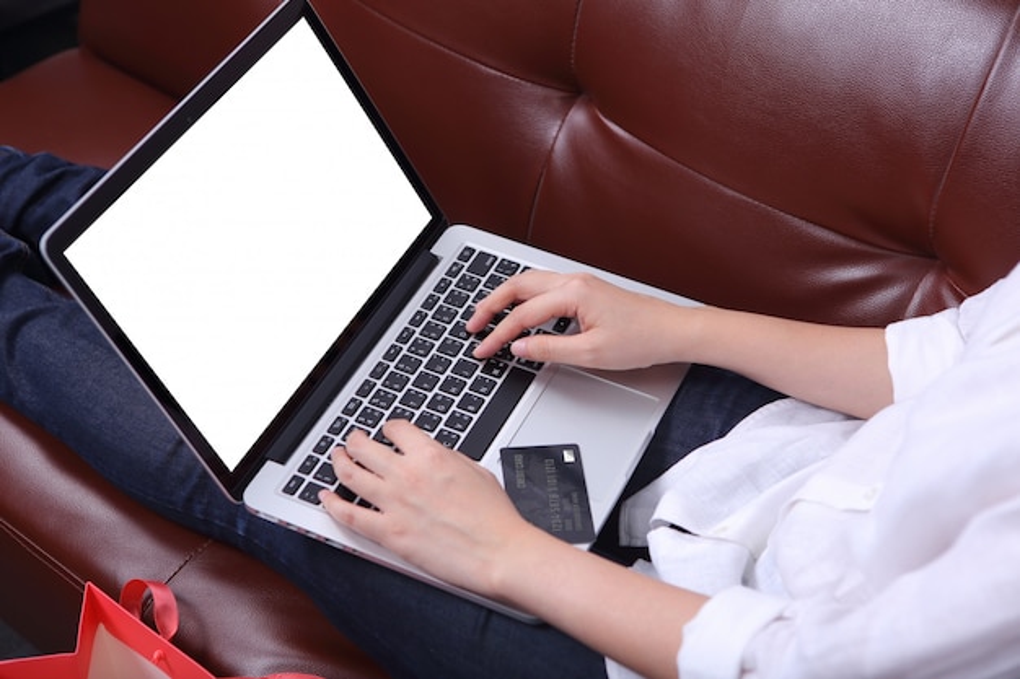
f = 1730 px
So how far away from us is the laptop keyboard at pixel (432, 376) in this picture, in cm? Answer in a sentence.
The camera sees the laptop keyboard at pixel (432, 376) at a depth of 131.3 cm.
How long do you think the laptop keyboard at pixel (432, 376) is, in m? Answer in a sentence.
Measured along its longest side, the laptop keyboard at pixel (432, 376) is about 0.241 m.
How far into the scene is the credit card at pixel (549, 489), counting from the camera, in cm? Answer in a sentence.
From where the picture was taken, the credit card at pixel (549, 489) is about 124.5 cm away.
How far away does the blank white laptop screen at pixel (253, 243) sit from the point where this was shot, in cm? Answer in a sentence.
The blank white laptop screen at pixel (253, 243) is at a depth of 126.7 cm.
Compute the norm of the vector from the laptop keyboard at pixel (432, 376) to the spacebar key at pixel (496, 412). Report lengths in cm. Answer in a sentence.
From the laptop keyboard at pixel (432, 376) to the spacebar key at pixel (496, 412) it is 5.9 cm.
